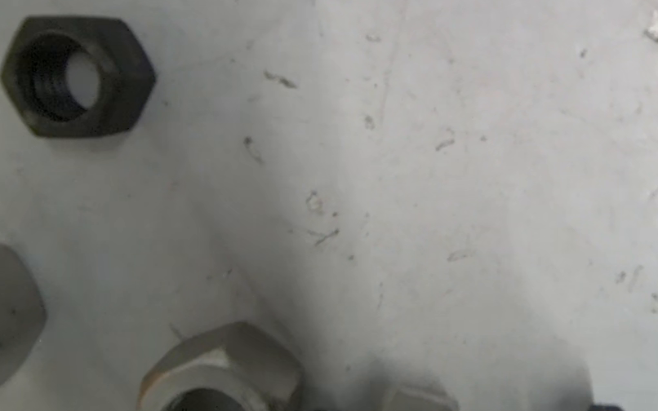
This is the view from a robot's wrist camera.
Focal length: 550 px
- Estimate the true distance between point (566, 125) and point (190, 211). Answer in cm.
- 6.5 cm
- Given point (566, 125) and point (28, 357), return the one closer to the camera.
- Point (566, 125)
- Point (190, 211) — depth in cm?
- 10.2 cm
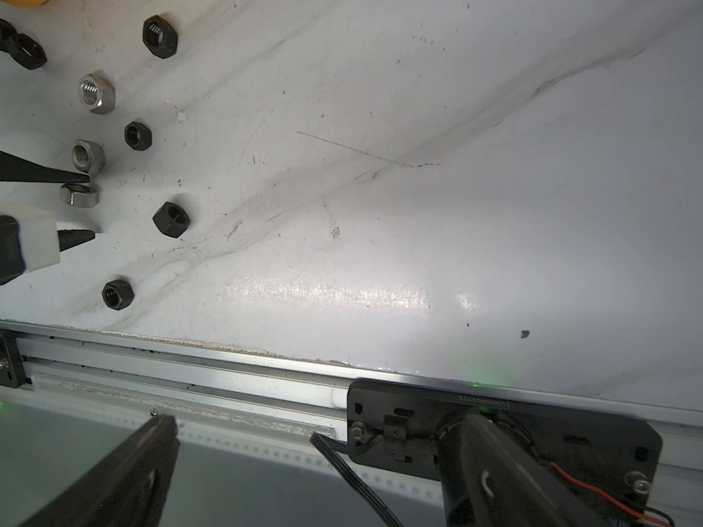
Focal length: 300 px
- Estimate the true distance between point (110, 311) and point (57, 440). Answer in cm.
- 21.9 cm
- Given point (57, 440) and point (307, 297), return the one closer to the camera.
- Point (307, 297)
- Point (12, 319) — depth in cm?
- 30.0 cm
